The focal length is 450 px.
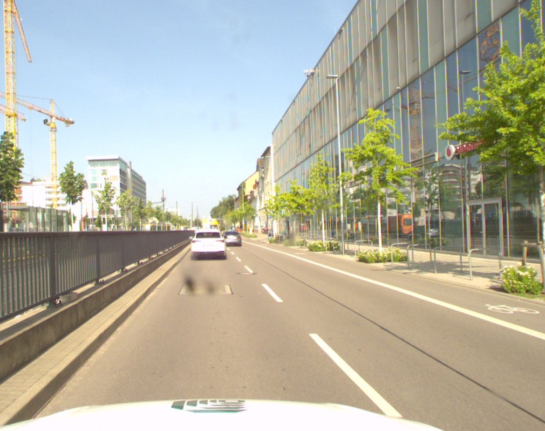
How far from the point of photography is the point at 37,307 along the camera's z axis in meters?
5.26

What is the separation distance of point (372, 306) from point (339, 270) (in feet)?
25.5

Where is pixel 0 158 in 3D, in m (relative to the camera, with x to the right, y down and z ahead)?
(-12.00, -2.50, 18.35)

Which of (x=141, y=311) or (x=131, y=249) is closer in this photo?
(x=141, y=311)

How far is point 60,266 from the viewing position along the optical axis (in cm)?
600

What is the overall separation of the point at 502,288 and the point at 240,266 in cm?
943

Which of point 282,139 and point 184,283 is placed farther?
point 282,139

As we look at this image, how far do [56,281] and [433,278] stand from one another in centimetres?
1142

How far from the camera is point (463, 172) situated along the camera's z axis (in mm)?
21647

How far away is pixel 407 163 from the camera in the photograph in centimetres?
2253

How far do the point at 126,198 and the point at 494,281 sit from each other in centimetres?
4198

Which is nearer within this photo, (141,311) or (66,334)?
(66,334)

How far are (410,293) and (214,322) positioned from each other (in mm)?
5454

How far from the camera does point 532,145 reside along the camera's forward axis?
1132 centimetres

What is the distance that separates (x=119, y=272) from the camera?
994 cm

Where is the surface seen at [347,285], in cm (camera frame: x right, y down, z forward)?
(185, 182, 1217)

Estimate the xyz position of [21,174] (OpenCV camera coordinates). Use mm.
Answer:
(-11206, -1802, 18691)

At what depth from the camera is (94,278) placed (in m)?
7.84

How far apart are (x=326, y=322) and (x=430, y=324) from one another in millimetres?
1561

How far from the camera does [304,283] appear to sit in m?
12.7

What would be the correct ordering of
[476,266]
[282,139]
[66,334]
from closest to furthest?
1. [66,334]
2. [476,266]
3. [282,139]

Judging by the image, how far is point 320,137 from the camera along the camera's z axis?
152 ft

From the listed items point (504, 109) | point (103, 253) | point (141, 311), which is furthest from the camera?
point (504, 109)
